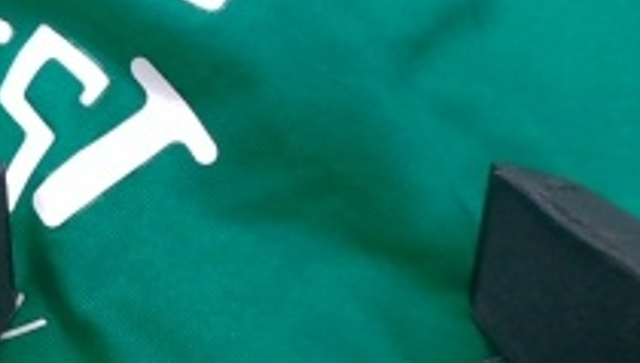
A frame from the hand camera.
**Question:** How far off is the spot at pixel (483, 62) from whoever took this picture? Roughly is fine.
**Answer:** 6 inches

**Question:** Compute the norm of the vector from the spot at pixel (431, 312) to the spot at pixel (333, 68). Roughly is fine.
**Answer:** 2 inches

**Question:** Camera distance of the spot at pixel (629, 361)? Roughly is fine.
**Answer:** 3 inches

